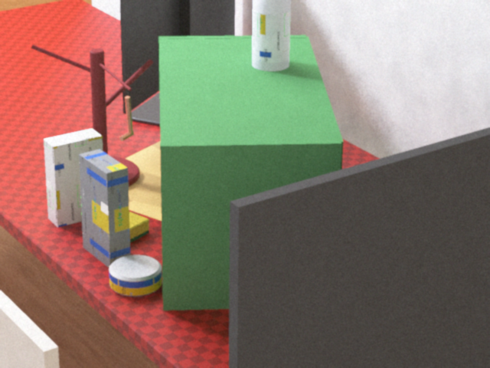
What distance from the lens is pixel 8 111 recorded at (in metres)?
2.809

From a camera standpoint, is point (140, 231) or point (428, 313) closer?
point (428, 313)

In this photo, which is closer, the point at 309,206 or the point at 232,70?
the point at 309,206

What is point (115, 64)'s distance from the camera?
10.128ft

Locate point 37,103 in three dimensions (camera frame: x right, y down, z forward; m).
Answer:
(-0.454, -0.176, 2.855)

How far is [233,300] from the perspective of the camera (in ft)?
5.604

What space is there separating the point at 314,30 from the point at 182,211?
90.1 cm

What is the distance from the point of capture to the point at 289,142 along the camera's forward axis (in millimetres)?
1960

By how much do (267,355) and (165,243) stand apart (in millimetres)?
320

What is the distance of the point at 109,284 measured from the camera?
212.1cm

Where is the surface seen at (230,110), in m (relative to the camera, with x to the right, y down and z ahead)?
(-0.022, -0.117, 2.076)

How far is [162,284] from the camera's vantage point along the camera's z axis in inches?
80.33

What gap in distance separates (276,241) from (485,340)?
1.630ft

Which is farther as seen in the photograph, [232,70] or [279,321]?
[232,70]

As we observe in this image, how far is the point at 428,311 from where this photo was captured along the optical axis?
6.319 feet

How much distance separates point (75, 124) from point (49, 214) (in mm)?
448

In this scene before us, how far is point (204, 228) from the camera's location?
6.574 feet
